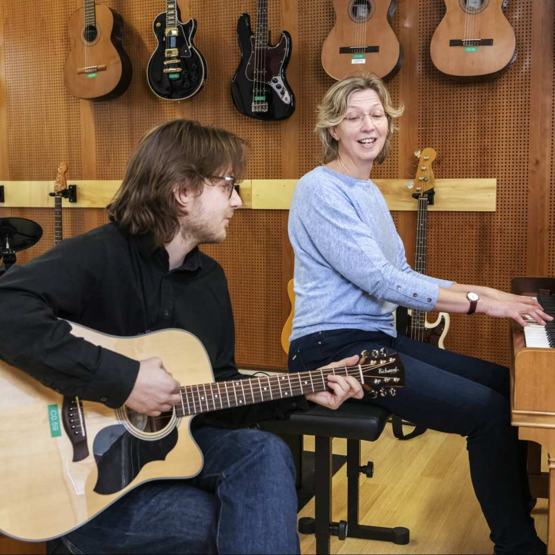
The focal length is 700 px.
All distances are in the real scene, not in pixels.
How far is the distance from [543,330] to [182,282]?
1.05 meters

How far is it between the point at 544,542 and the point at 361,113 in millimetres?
1555

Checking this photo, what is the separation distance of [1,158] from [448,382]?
3975mm

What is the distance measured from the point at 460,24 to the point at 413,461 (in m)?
2.18

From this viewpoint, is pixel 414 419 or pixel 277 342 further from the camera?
pixel 277 342

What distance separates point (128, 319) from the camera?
1.79 meters

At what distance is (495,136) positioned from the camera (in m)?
3.74

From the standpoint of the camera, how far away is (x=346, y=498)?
2.88m

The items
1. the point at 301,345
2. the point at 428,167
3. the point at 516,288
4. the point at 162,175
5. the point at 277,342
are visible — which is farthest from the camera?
the point at 277,342

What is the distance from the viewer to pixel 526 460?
2600 millimetres

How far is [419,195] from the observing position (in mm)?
3711

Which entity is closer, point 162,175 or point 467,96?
point 162,175

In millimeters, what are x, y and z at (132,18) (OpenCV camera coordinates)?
(-926, -1649, 4445)

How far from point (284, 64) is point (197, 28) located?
27.6 inches

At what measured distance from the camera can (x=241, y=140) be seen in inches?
76.3

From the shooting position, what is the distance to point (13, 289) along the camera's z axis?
1.60m

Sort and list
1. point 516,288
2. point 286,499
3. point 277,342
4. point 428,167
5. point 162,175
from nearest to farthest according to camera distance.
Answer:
point 286,499 < point 162,175 < point 516,288 < point 428,167 < point 277,342

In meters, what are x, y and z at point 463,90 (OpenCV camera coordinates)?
(1.00, -1.01, 3.76)

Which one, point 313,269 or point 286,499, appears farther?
point 313,269

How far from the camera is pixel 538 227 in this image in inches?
146

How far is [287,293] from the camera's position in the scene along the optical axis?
168 inches

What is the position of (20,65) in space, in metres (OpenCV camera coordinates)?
(-1.79, -1.47, 4.86)

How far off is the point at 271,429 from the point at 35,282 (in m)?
0.86
